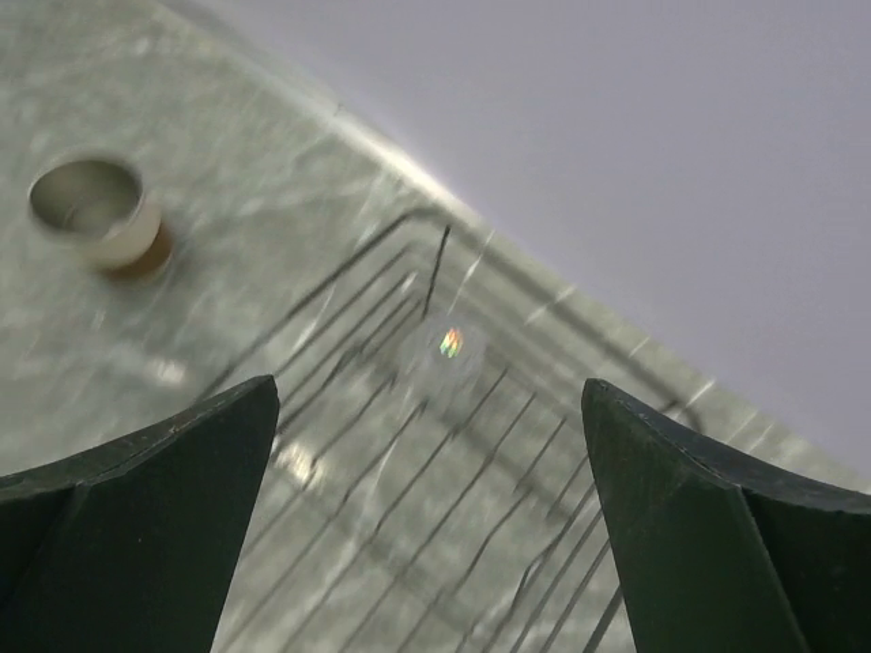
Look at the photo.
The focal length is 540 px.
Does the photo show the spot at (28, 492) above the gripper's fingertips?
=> No.
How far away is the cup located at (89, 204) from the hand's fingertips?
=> Roughly 15.9in.
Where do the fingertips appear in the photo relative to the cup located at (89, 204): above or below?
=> Below.
